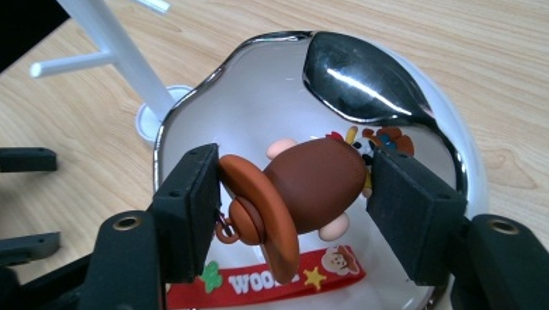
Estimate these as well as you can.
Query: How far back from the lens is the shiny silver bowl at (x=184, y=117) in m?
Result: ~0.147 m
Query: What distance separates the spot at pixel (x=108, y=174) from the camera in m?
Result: ~0.250 m
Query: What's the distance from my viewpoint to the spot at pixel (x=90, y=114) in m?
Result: ~0.291 m
